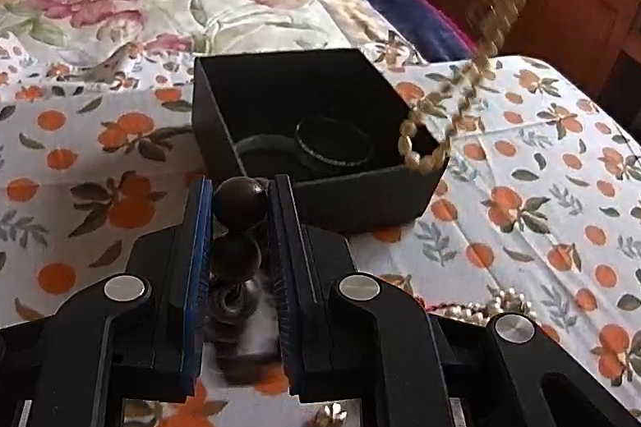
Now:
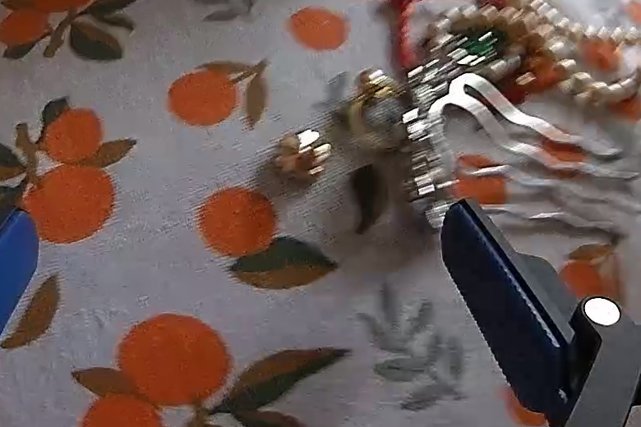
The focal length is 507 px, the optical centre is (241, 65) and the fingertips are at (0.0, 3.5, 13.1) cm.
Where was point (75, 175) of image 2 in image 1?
[188, 420]
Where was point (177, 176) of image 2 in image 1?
[253, 425]
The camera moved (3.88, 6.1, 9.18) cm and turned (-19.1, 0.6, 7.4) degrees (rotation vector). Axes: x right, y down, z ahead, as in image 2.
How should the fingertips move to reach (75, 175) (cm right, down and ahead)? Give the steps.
Same point in image 1: (188, 420)
Lens distortion: large, but it mostly cancels out here
With the camera's turn undone = (188, 420) rotated by (19.1, -0.6, -7.4) degrees = (220, 213)
Disparity in x = 220 - 75 = 145 px
Pixels from centre = 220 - 241 = -21 px
Depth = (focal length * move right - pixels from centre * move ahead) / disparity = (507 * 3.88 - (-21) * 9.18) / 145 = (1967.16 - (-192.78)) / 145 = 2159.94 / 145 = 14.9 cm
Right of the camera ~ -5.2 cm
Down from the camera ~ 3.4 cm
From the fingertips = (right, down, depth) - fingertips = (-5.2, 3.4, 14.9) - (0.0, 3.5, 13.1) = (-5.2, -0.1, 1.8) cm
Between the fingers? no
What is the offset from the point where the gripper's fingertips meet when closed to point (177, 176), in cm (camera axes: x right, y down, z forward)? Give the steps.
Same point in image 1: (253, 425)
Lens distortion: too large to triangulate
Depth by eye ~ 14.1 cm
Right of the camera = (x - centre x) * depth / focal length = (177 - 241) * 14.1 / 507 = -1.8 cm
Down from the camera = (y - centre y) * depth / focal length = (176 - 65) * 14.1 / 507 = 3.1 cm
From the fingertips = (right, down, depth) - fingertips = (-1.8, 3.1, 14.1) - (0.0, 3.5, 13.1) = (-1.8, -0.4, 1.0) cm
Between the fingers? maybe
